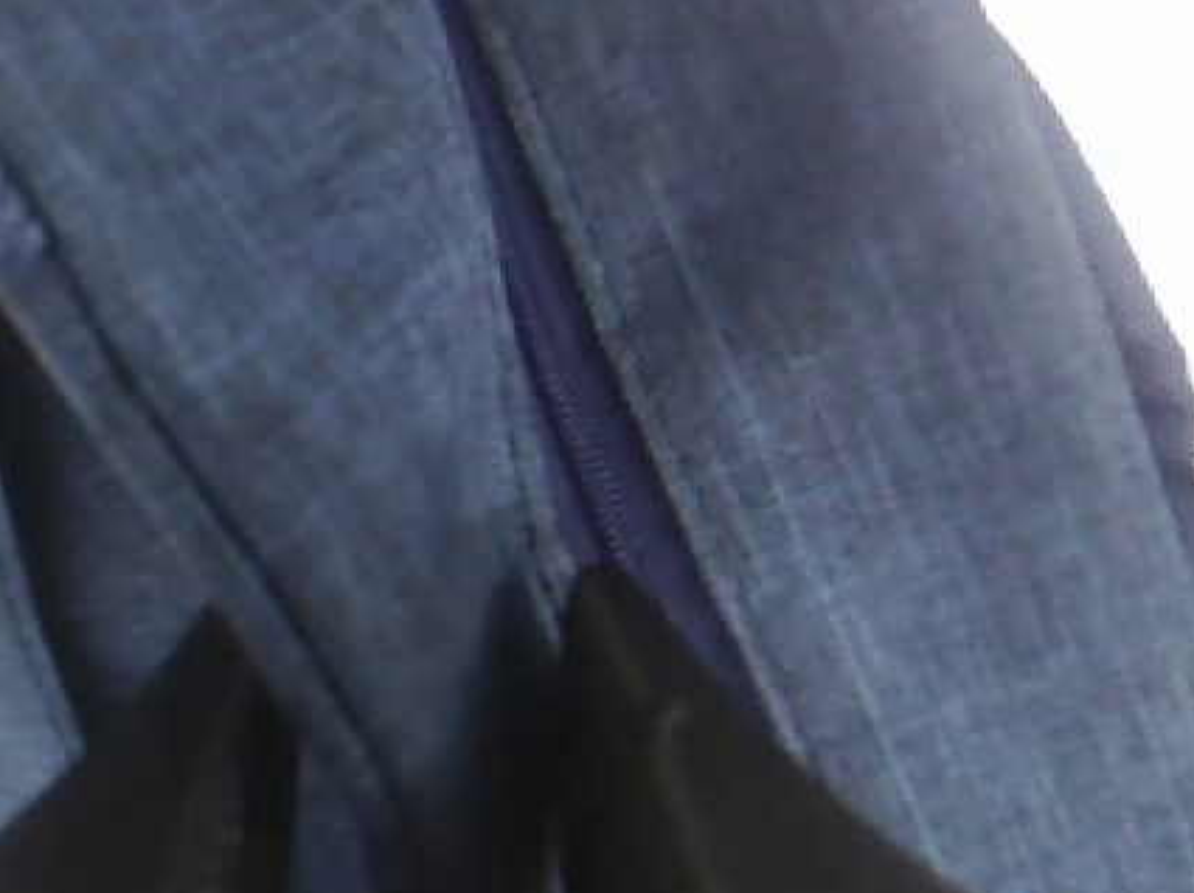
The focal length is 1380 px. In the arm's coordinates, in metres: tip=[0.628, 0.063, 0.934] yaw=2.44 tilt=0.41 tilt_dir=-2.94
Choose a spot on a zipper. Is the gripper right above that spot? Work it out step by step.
Zipper: at (616, 475)
Where the gripper would land: (433, 712)
Error right in the image ≈ 0.015 m
Error up in the image ≈ 0.021 m
Image right, in the arm's axes = (cos(yaw), sin(yaw)) = (cos(2.44), sin(2.44)) = (-0.764, 0.645)
Image up, in the arm's axes = (-sin(yaw), cos(yaw)) = (-0.645, -0.764)
Move = error right × image right + error up × image up = 0.015 × (-0.764, 0.645) + 0.021 × (-0.645, -0.764) = (-0.025, -0.006) m
Goal = tip + move = (0.628, 0.063) + (-0.025, -0.006) = (0.603, 0.057) m
Distance to move = √((-0.025)² + (-0.006)²) = 0.026 m
Lined up (within 0.02 m)? 0.026 ≥ 0.02, so no
